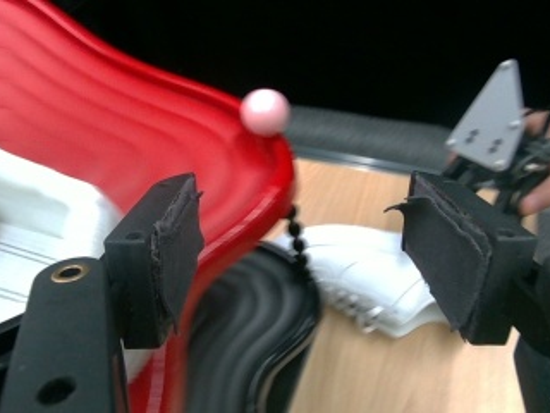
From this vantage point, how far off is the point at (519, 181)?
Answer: 32.8 centimeters
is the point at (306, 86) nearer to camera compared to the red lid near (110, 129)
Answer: No
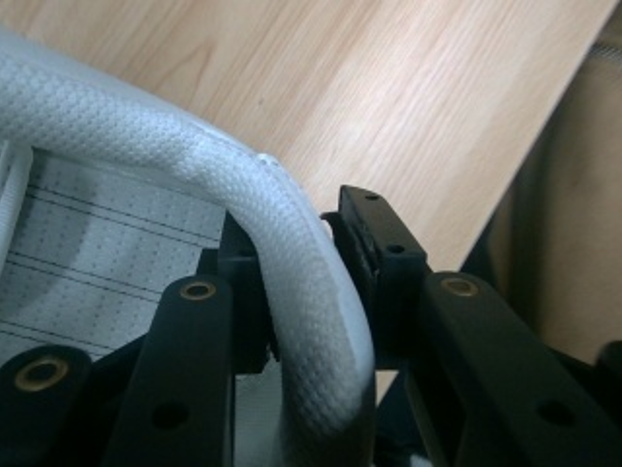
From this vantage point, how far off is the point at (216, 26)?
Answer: 14.0 centimeters
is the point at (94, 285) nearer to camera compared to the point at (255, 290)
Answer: No
